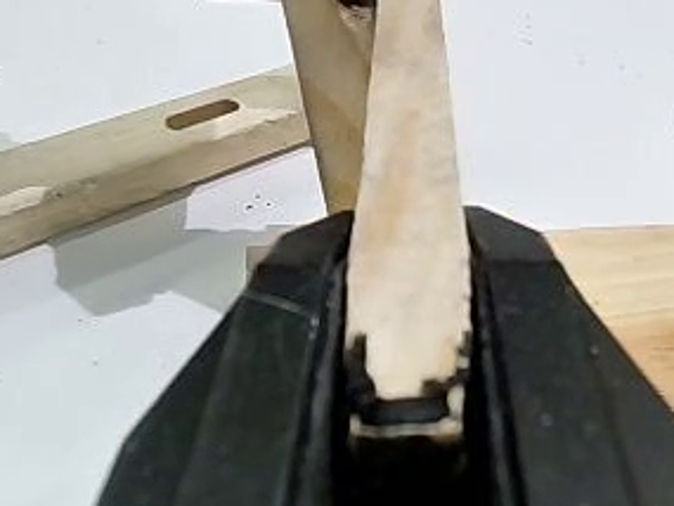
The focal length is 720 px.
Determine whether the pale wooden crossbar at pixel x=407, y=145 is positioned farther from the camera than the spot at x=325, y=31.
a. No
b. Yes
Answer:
a
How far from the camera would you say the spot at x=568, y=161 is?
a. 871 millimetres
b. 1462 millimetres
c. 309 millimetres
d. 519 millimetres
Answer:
c
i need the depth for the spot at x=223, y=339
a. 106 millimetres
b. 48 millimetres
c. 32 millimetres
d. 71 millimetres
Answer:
d
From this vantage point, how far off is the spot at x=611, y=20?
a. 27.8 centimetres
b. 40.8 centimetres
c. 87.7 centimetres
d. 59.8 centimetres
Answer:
b
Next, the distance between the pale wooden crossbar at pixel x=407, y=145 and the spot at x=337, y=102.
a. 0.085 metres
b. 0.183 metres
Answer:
a
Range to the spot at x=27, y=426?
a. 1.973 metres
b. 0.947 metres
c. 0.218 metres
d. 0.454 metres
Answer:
c
